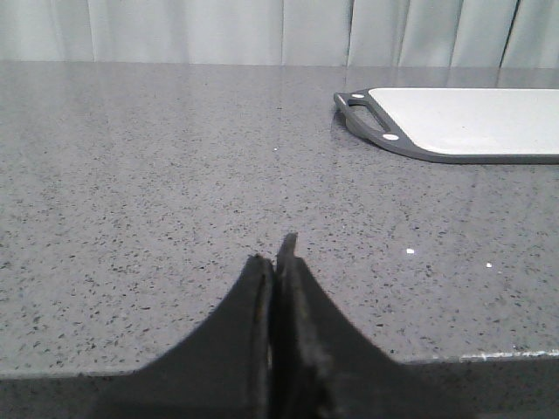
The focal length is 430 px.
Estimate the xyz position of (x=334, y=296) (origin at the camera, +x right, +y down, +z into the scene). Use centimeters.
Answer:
(2.8, 5.5, 22.0)

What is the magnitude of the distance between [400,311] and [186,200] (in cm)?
16.6

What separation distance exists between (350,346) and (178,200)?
0.251 meters

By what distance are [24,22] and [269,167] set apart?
1.909 feet

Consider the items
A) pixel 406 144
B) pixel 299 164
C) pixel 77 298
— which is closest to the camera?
pixel 77 298

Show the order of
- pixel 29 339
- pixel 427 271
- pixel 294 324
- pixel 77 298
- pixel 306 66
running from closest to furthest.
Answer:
pixel 294 324, pixel 29 339, pixel 77 298, pixel 427 271, pixel 306 66

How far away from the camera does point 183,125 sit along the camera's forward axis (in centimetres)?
45.3

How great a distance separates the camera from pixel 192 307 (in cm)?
21.1

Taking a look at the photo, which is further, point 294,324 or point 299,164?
point 299,164

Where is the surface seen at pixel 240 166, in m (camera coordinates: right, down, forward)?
(-0.034, -0.020, 0.363)

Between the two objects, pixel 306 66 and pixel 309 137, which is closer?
pixel 309 137

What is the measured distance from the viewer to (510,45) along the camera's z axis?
0.764 metres

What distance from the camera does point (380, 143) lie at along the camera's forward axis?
1.329 feet

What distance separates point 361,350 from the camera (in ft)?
0.228

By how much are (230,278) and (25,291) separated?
0.103m

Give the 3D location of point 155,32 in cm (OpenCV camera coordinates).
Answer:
(-20.8, -26.2, 71.7)

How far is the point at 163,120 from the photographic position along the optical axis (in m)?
0.466

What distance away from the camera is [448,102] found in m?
0.529

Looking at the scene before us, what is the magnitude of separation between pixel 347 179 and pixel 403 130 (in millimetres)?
126

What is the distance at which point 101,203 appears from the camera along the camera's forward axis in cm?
30.0

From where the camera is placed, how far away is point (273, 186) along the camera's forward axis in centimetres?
33.0

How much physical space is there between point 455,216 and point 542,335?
0.108 meters
